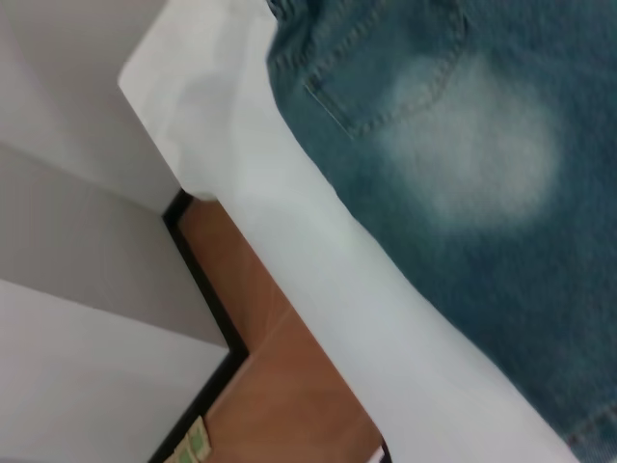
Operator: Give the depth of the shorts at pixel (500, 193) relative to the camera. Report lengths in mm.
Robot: 329 millimetres
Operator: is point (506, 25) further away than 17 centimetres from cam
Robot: yes
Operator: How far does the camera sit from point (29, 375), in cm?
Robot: 131.7 centimetres
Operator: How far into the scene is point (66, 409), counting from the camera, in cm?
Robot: 141.2 centimetres
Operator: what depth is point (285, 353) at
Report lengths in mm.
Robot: 1497 millimetres
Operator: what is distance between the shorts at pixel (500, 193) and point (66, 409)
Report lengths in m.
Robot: 1.364 metres
